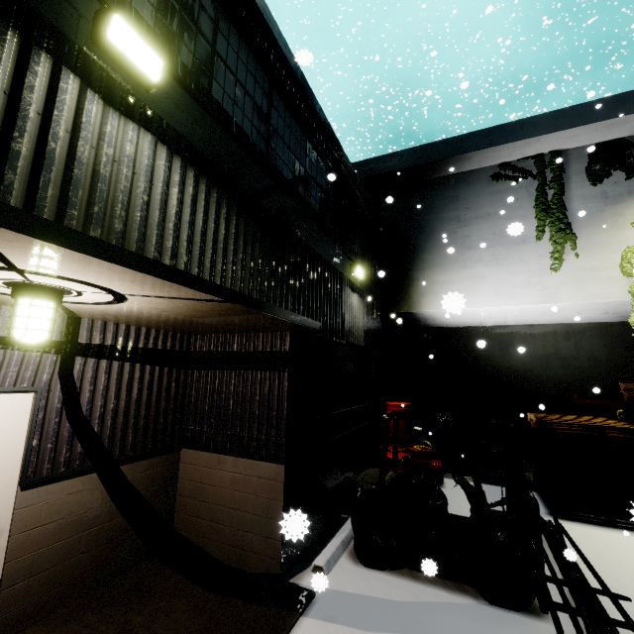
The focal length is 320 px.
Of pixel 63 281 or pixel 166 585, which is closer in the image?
pixel 63 281

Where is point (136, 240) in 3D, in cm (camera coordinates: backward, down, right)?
(-258, -63, -147)

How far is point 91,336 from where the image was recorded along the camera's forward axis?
13.5 ft

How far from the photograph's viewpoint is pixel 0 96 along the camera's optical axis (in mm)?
1846

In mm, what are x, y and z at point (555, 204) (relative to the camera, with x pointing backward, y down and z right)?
(-9844, -3491, 7398)

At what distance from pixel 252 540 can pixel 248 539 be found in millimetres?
68

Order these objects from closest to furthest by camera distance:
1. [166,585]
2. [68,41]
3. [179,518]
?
[68,41] < [166,585] < [179,518]

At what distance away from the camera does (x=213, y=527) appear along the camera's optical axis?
4.80m

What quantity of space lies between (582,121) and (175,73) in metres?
11.4

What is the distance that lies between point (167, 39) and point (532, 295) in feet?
35.1

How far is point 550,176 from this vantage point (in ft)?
33.2

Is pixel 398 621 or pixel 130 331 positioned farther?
pixel 130 331

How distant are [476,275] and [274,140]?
829 cm

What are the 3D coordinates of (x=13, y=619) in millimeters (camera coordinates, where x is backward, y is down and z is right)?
(-3295, 3146, -3156)

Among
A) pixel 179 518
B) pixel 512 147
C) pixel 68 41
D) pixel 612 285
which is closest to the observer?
pixel 68 41

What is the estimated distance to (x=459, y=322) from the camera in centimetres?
1320

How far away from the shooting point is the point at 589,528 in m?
6.20

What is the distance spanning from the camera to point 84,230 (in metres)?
2.23

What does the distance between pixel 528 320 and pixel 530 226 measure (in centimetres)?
398

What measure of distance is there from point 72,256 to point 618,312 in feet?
46.7

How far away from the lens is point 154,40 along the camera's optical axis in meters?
2.83

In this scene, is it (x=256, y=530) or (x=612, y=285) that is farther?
(x=612, y=285)

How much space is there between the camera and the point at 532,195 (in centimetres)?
1025
